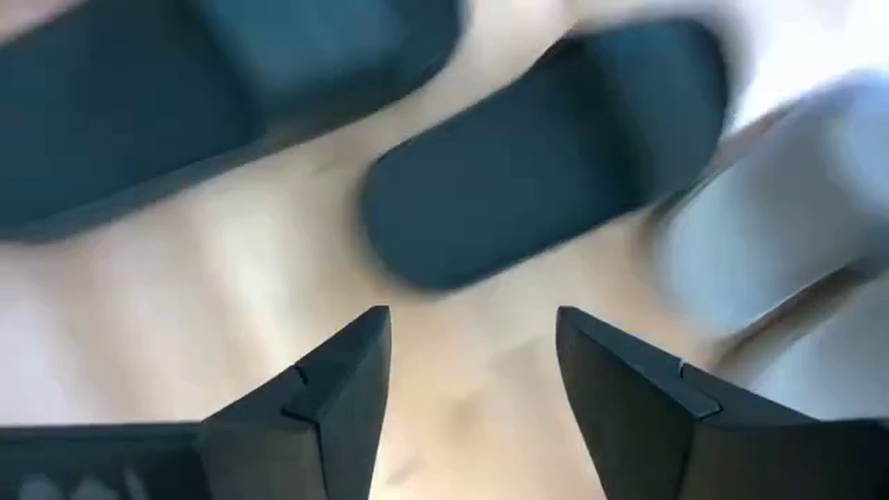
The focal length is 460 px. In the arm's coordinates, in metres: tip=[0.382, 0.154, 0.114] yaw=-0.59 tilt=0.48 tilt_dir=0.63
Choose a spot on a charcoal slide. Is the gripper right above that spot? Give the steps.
Charcoal slide: pixel (556, 154)
Where the gripper would land: (419, 306)
Error right in the picture ≈ 0.071 m
Error up in the picture ≈ 0.080 m
Picture right, in the arm's axes = (cos(yaw), sin(yaw)) = (cos(-0.59), sin(-0.59)) = (0.831, -0.556)
Picture up, in the arm's axes = (-sin(yaw), cos(yaw)) = (0.556, 0.831)
Move = error right × picture right + error up × picture up = 0.071 × (0.831, -0.556) + 0.080 × (0.556, 0.831) = (0.103, 0.027) m
Target = tip + move = (0.382, 0.154) + (0.103, 0.027) = (0.485, 0.181) m
Length of the move = √(0.103² + 0.027²) = 0.106 m
Lined up (within 0.02 m)? 0.106 ≥ 0.02, so no
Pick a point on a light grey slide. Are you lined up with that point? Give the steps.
Light grey slide: pixel (778, 236)
Where the gripper would land: (419, 306)
Error right in the picture ≈ 0.199 m
Error up in the picture ≈ 0.038 m
Picture right, in the arm's axes = (cos(yaw), sin(yaw)) = (cos(-0.59), sin(-0.59)) = (0.831, -0.556)
Picture up, in the arm's axes = (-sin(yaw), cos(yaw)) = (0.556, 0.831)
Move = error right × picture right + error up × picture up = 0.199 × (0.831, -0.556) + 0.038 × (0.556, 0.831) = (0.186, -0.079) m
Target = tip + move = (0.382, 0.154) + (0.186, -0.079) = (0.568, 0.075) m
Length of the move = √(0.186² + (-0.079)²) = 0.202 m
Lined up (within 0.02 m)? 0.202 ≥ 0.02, so no
